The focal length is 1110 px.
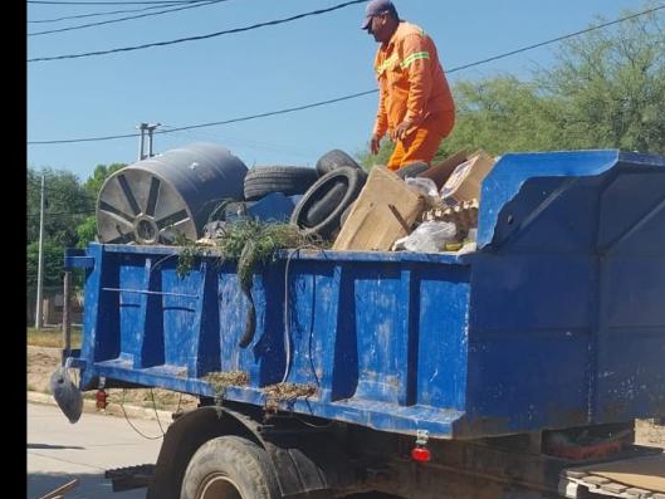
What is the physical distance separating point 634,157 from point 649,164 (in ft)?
0.45

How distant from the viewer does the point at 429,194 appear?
573cm

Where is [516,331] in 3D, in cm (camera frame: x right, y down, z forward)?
(84, 37, 502)

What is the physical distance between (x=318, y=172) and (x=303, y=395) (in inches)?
78.0

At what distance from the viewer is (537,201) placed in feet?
16.4

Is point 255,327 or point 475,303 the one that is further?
point 255,327

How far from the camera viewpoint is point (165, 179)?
777cm

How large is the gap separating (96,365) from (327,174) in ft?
6.76

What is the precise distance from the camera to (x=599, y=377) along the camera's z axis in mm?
5378

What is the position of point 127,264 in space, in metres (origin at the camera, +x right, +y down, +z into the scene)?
(-1.32, 0.10, 7.13)

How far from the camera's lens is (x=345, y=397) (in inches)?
218

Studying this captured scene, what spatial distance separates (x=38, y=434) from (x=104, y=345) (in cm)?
680

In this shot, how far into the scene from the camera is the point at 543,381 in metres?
5.16

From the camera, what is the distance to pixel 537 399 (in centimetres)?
512

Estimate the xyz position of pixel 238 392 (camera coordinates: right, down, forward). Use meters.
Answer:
(-0.52, 0.79, 6.08)

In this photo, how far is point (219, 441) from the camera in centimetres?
621

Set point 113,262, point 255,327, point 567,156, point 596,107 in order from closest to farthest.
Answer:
1. point 567,156
2. point 255,327
3. point 113,262
4. point 596,107

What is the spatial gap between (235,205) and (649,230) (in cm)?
291

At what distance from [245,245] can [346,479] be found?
1370 mm

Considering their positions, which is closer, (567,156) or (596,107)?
(567,156)

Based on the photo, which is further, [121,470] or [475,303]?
[121,470]

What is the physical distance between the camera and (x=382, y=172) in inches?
226

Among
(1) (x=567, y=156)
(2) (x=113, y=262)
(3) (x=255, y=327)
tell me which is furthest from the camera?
(2) (x=113, y=262)
